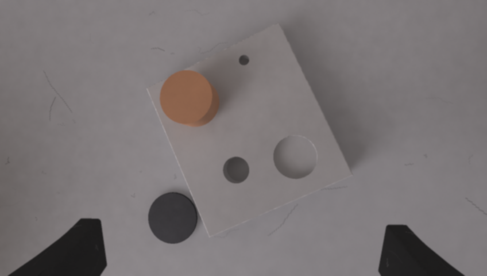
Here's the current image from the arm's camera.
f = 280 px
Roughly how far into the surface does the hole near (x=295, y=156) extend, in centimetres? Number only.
0.3
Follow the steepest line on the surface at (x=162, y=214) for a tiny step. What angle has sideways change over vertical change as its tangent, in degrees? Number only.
90
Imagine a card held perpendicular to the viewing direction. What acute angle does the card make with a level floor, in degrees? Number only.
8
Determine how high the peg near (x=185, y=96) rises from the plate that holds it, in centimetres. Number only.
1.5
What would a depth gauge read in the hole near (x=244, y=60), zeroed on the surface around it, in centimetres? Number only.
0.5
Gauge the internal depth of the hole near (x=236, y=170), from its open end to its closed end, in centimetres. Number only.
1.0
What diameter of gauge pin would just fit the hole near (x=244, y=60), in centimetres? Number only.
0.5
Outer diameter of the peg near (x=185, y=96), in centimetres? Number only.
2.3
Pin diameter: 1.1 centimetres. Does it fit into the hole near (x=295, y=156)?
Yes
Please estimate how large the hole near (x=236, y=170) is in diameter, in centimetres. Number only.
1.2
